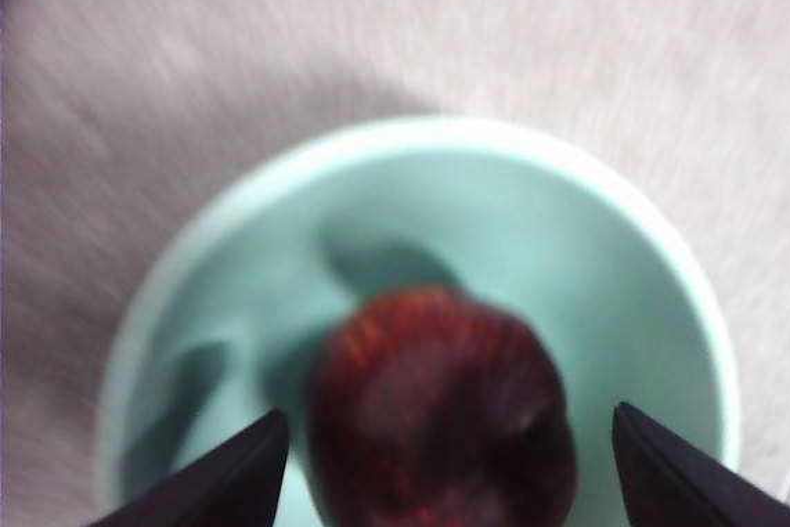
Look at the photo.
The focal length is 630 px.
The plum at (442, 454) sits 2 cm from the gripper's fingertips.
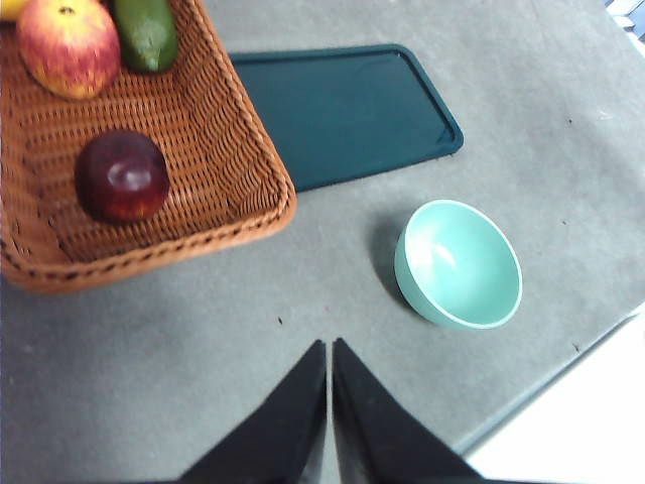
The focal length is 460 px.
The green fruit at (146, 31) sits 35 cm from the gripper's fingertips.
